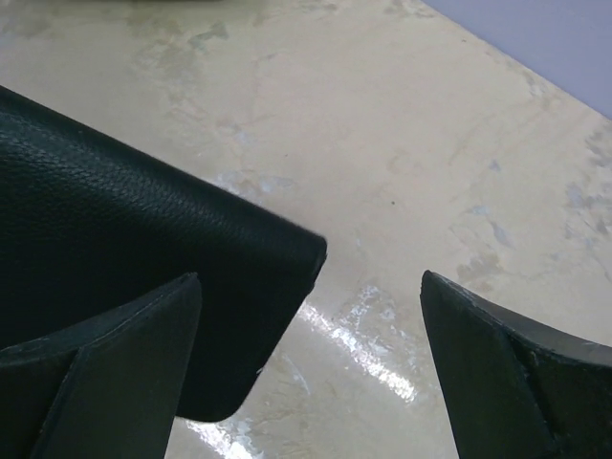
Q1. Say which is more distant from the camera: the surface at (379, 294) or the surface at (168, 203).
A1. the surface at (379, 294)

Q2. how far away is the surface at (265, 98) from the camera in this shot
A2. approximately 49.2 centimeters

Q3. Compute the depth of the surface at (579, 387) in camera coordinates.
A3. approximately 6.0 centimeters

